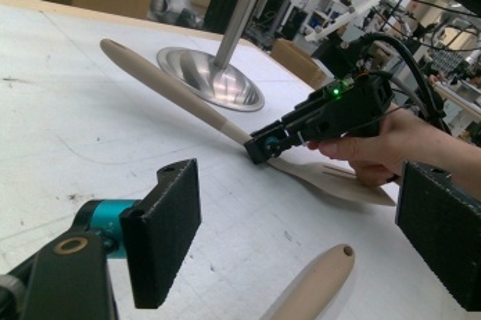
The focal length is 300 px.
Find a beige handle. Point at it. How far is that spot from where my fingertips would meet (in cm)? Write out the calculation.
Where the fingertips would meet: pixel (296, 185), depth ≈ 11.4 cm
Beige handle: pixel (130, 61), depth ≈ 24.5 cm
Ahead = object depth - fingertip depth = 24.5 - 11.4 = 13.1 cm
Right of the fingertips ≈ -12.4 cm
Down from the fingertips ≈ -9.3 cm
Total distance = √(ahead² + right² + down²) = √(13.1² + (-12.4)² + (-9.3)²) = 20.3 cm
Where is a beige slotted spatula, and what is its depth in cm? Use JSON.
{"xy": [327, 176], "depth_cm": 31.6}
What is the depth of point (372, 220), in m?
0.319
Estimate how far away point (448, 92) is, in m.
2.524
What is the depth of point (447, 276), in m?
0.081
